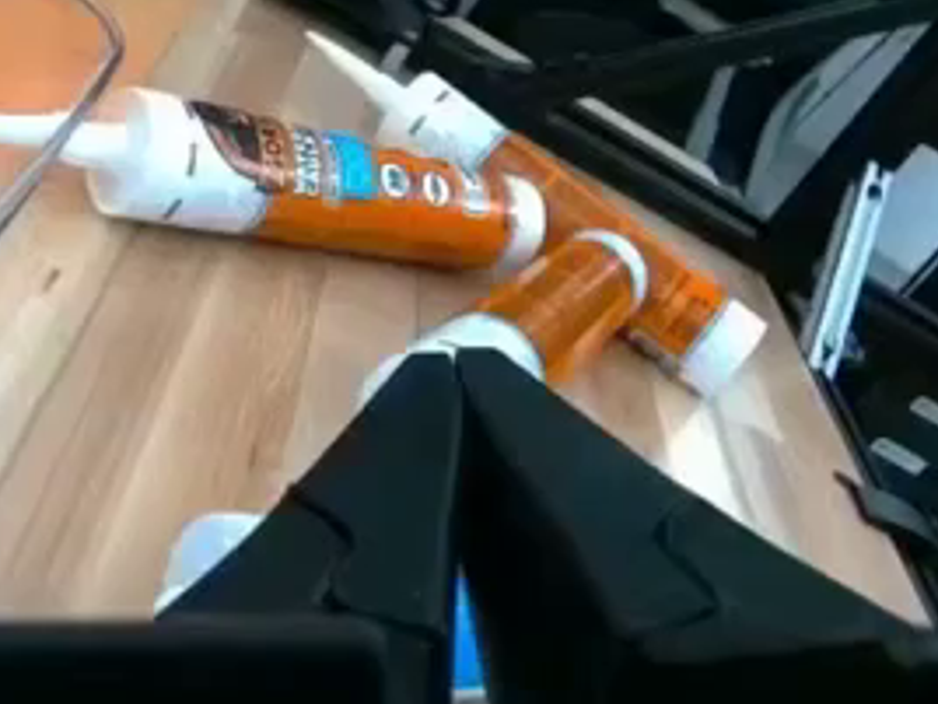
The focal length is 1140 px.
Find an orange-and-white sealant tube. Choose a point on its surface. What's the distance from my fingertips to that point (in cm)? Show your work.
Where the fingertips would meet: at (464, 408), depth ≈ 11.0 cm
Orange-and-white sealant tube: at (197, 166), depth ≈ 42.5 cm
Forward = object depth − fingertip depth = 42.5 − 11.0 = 31.5 cm
Right of the fingertips ≈ -7.1 cm
Down from the fingertips ≈ -3.5 cm
Distance = √(forward² + right² + down²) = √(31.5² + (-7.1)² + (-3.5)²) = 32.5 cm
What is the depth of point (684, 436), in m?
0.55
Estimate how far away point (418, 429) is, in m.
0.09
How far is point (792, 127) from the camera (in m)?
0.86
